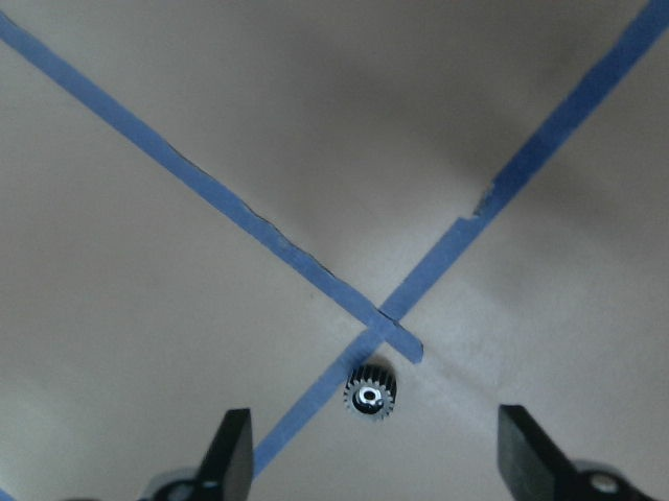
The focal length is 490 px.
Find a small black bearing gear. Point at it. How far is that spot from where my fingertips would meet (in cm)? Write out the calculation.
Where the fingertips would meet: pixel (372, 426), depth ≈ 16.0 cm
Small black bearing gear: pixel (370, 391), depth ≈ 22.9 cm
Forward = object depth − fingertip depth = 22.9 − 16.0 = 6.9 cm
Right of the fingertips ≈ 0.4 cm
Down from the fingertips ≈ 0.8 cm
Straight-line distance = √(forward² + right² + down²) = √(6.9² + 0.4² + 0.8²) = 7.0 cm
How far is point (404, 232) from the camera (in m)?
0.21
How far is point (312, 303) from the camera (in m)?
0.23
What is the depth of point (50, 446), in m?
0.29
